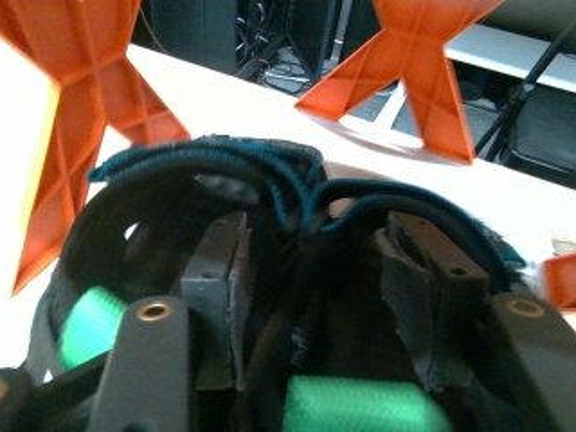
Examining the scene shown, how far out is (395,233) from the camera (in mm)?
97

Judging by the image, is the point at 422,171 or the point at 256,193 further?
the point at 422,171

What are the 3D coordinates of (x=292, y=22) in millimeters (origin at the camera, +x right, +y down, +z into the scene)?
(18, -755, 1520)

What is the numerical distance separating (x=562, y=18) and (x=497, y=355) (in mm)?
1413

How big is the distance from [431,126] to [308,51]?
4.425 ft

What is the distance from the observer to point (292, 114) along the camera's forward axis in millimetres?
320

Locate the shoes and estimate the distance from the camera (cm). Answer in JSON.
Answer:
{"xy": [283, 193], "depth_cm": 11.9}

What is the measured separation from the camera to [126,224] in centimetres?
12.0

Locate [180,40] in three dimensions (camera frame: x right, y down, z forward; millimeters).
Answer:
(-334, -548, 1214)

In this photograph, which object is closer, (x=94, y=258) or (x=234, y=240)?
(x=234, y=240)

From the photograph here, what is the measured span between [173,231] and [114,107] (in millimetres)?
90

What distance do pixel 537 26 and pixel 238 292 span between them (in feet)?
4.721

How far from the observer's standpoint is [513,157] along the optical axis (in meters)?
0.881

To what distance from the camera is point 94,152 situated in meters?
0.180

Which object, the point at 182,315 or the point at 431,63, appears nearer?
the point at 182,315

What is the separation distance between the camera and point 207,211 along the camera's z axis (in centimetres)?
12.8

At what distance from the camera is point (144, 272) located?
11.9 centimetres

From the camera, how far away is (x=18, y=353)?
0.149 meters
